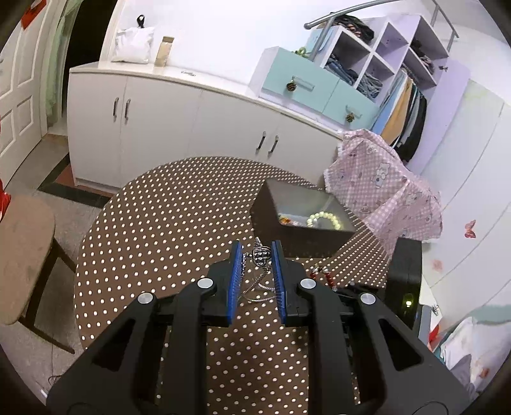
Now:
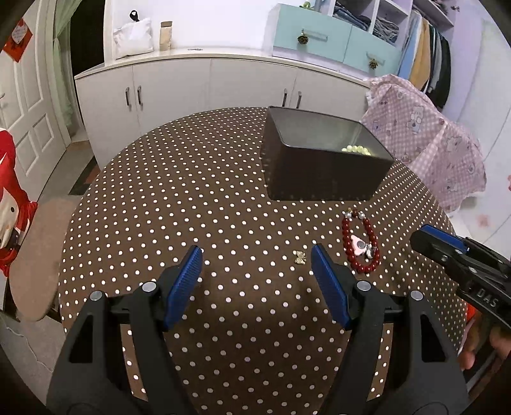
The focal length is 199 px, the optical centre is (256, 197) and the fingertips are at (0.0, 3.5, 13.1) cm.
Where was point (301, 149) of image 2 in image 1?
[290, 226]
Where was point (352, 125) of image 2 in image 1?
[326, 196]
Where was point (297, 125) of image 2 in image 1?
[286, 195]
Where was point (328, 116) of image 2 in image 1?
[306, 189]
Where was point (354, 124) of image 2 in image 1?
[328, 195]
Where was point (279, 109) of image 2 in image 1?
[274, 181]
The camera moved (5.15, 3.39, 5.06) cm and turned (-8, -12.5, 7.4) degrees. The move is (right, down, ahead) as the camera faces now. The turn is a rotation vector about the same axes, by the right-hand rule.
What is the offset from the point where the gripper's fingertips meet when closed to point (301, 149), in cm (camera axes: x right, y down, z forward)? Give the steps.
In image 1: (290, 226)
Lens distortion: small
Without the rotation = (290, 226) rotated by (8, 12.5, -7.4) degrees = (338, 191)
Parallax in y = 191 - 149 = 42 px
Pixels from centre = 191 - 197 = -6 px
Depth = (focal length * move down - pixels from centre * move ahead) / parallax = (199 * 3.39 - (-6) * 5.06) / 42 = (674.61 - (-30.36)) / 42 = 704.97 / 42 = 16.8 cm
Right of the camera ~ 3.9 cm
Down from the camera ~ -4.2 cm
From the fingertips = (right, down, depth) - fingertips = (3.9, -4.2, 16.8) - (0.0, 3.5, 13.1) = (3.9, -7.7, 3.7) cm
Would closing now pinch that exact spot? no
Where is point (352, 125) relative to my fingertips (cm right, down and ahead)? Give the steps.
In image 1: (326, 196)
Lens distortion: too large to triangulate
Depth ~ 24.3 cm
Right of the camera ~ 13.5 cm
Down from the camera ~ -10.2 cm
From the fingertips = (right, down, depth) - fingertips = (13.5, -10.2, 24.3) - (0.0, 3.5, 13.1) = (13.5, -13.7, 11.2) cm
Would closing now pinch that exact spot? no
